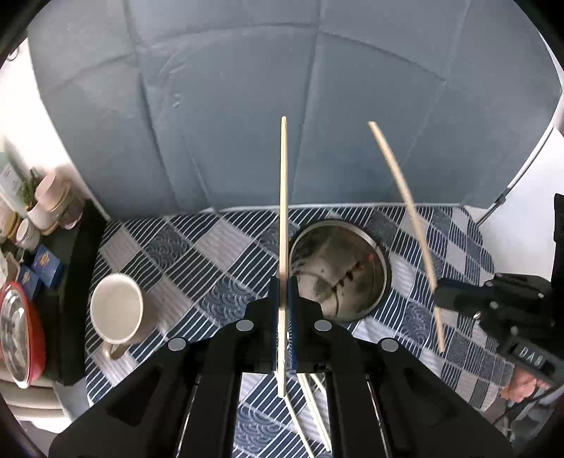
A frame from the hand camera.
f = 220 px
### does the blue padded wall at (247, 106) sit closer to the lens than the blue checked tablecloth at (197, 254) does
Yes

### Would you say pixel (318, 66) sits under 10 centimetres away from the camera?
No

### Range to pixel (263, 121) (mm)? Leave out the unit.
259

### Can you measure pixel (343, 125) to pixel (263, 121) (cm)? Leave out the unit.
10.9

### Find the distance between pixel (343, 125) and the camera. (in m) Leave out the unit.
0.266

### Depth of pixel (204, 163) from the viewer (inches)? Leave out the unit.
12.1

